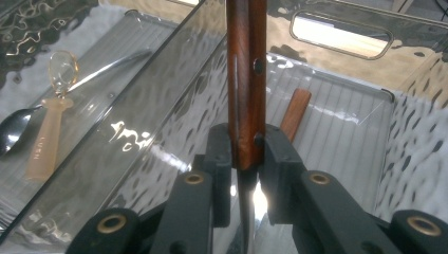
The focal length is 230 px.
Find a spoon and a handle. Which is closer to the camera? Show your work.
Spoon: pixel (14, 124), depth ≈ 21.7 cm
Handle: pixel (43, 151), depth ≈ 19.1 cm
Comparison: 19.1 < 21.7
Closer: handle
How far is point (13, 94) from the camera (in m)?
0.223
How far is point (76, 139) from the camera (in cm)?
21.8
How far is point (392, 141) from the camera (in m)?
0.193
